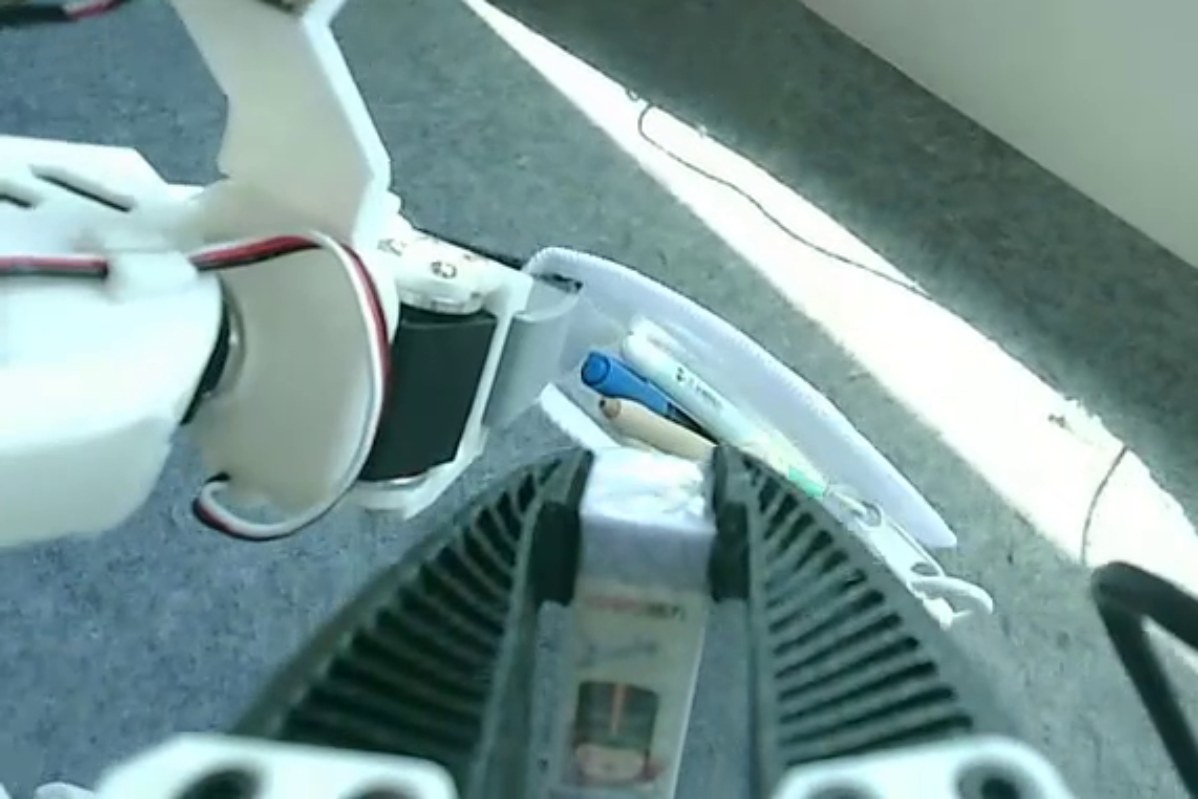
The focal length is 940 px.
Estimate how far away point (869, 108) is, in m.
0.55
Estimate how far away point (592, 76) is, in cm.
55.4
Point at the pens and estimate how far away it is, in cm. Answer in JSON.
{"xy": [640, 391], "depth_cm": 29.8}
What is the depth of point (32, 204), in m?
0.14
